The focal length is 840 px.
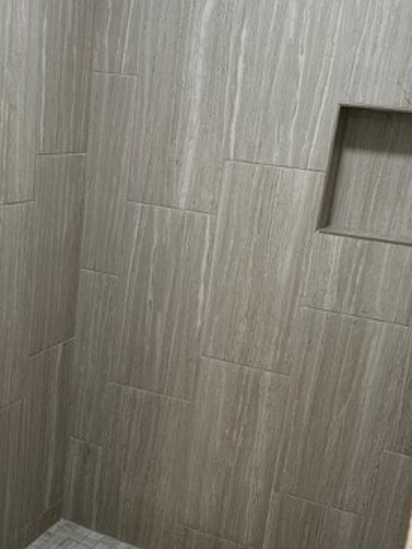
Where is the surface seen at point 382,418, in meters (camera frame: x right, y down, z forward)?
(0.49, 0.41, 2.36)

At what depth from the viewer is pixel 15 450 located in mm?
2484

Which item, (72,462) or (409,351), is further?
(72,462)

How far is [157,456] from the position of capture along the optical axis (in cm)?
267

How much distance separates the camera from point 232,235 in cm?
245

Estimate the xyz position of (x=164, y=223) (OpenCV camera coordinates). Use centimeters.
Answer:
(-13, -15, 252)

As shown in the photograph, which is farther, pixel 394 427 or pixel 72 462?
pixel 72 462

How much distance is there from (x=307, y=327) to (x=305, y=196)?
369mm

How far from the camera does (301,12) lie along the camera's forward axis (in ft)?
7.46

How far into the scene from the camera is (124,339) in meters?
2.65

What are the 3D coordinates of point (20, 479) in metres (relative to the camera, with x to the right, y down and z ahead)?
(-0.58, 0.64, 2.53)

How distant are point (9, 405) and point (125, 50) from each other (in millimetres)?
1093

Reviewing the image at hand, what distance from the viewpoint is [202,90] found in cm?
241

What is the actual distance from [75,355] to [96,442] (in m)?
0.31

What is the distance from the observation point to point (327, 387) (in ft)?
7.91

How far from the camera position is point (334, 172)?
2.37m

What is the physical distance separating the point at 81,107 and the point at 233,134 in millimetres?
474

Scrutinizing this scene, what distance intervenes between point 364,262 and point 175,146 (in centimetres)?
64

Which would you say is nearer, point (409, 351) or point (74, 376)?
point (409, 351)

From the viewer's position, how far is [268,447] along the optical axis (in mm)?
2515

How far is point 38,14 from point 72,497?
1564mm
